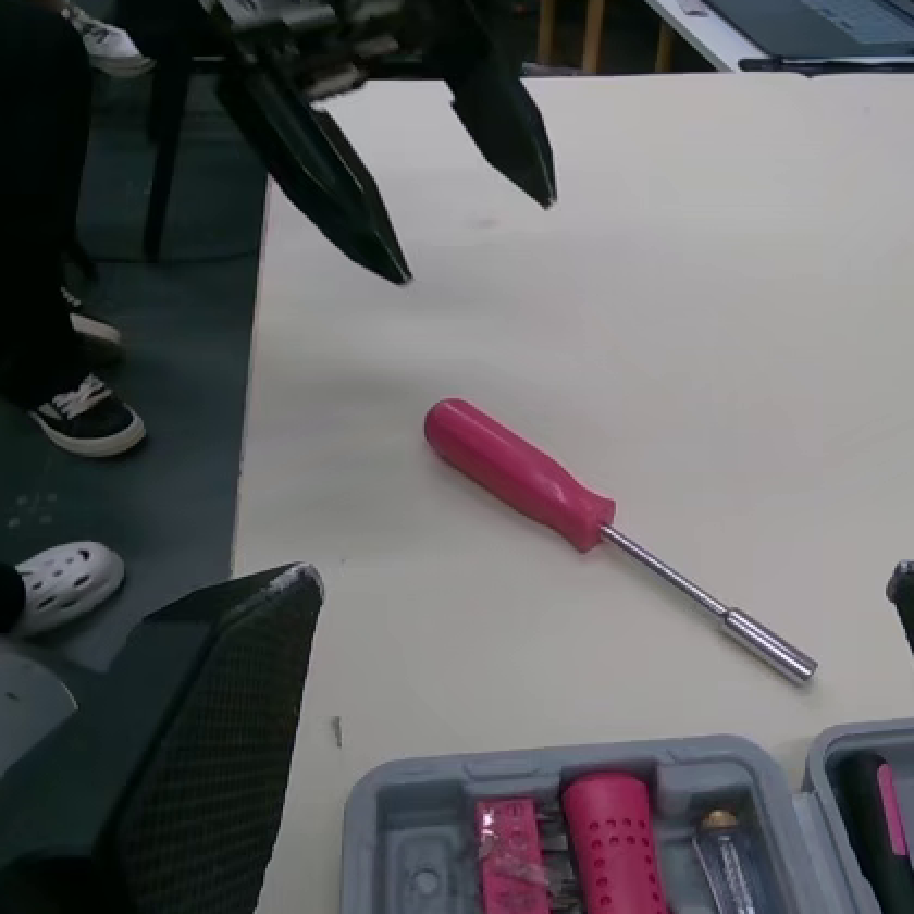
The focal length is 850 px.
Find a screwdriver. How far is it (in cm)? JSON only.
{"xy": [464, 436], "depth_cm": 32.8}
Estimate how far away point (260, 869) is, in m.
0.083
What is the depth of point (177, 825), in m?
0.065
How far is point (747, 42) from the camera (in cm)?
92.7
